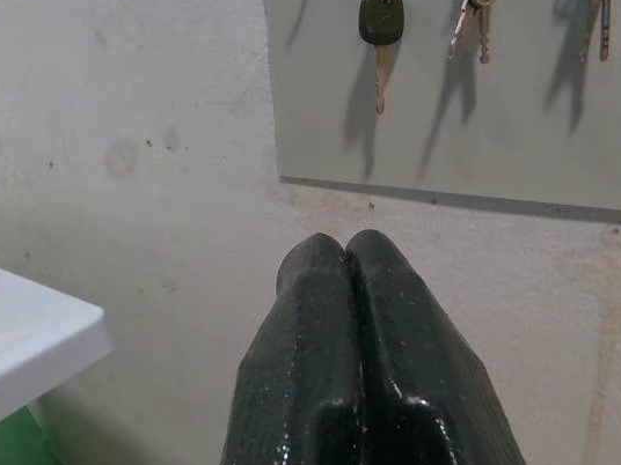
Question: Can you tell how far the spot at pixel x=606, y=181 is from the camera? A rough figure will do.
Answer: 0.29 metres

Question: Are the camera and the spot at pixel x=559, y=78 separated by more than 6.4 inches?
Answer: Yes

